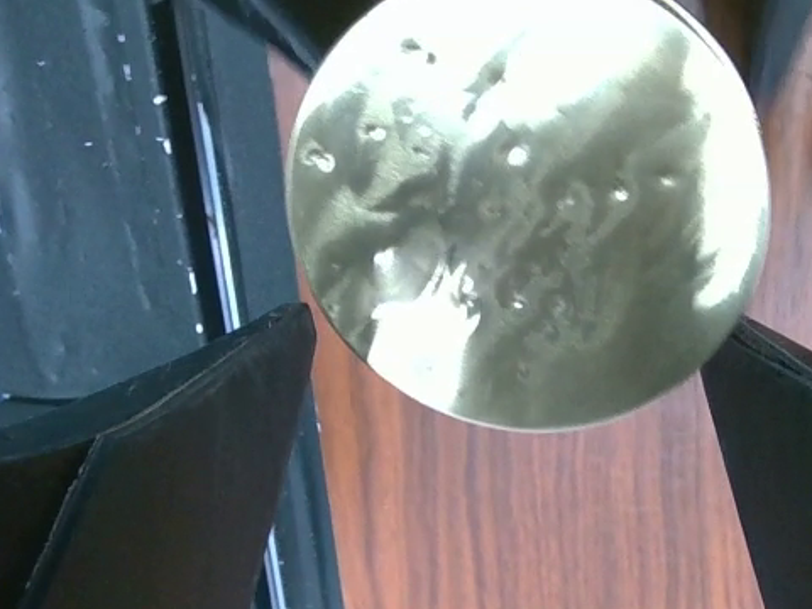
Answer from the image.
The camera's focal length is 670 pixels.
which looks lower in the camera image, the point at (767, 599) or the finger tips the point at (767, 599)
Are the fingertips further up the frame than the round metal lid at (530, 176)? no
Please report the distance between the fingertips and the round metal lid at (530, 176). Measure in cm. 5.1 centimetres
